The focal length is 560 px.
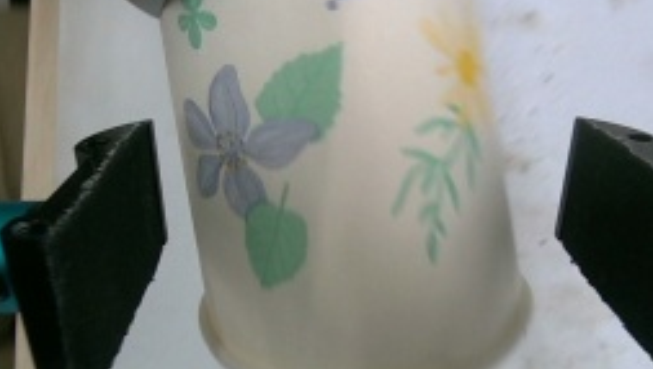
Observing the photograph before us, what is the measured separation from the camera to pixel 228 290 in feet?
0.302

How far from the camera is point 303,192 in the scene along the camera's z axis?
0.267 feet

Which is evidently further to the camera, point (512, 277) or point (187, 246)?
point (187, 246)

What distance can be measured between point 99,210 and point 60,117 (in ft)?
0.521

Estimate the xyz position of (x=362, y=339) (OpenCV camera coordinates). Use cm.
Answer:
(0.5, 2.3, 8.3)

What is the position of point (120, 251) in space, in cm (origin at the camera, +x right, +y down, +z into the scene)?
(-3.3, 1.1, 9.0)

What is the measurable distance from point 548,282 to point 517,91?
0.084 m

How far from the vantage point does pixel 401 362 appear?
8.2cm

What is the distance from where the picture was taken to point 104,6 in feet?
0.801

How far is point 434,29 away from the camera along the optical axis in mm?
85

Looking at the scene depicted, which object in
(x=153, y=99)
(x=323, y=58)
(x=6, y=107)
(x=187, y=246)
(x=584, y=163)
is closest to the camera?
(x=323, y=58)

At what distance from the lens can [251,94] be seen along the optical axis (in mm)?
81

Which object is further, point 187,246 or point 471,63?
point 187,246

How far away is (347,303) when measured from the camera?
8.2cm

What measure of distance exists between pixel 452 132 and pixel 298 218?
26 mm

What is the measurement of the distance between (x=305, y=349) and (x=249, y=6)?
5.1cm

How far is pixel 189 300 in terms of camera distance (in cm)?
19.8

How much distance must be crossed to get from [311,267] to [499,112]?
0.179 m

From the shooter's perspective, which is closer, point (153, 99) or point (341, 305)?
point (341, 305)

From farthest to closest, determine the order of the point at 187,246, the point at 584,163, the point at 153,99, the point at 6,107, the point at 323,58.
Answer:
the point at 6,107 > the point at 153,99 > the point at 187,246 > the point at 584,163 > the point at 323,58

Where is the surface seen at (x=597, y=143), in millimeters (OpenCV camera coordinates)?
(47, -7, 97)

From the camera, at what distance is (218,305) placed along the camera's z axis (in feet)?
0.315

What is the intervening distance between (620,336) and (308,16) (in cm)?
18.7
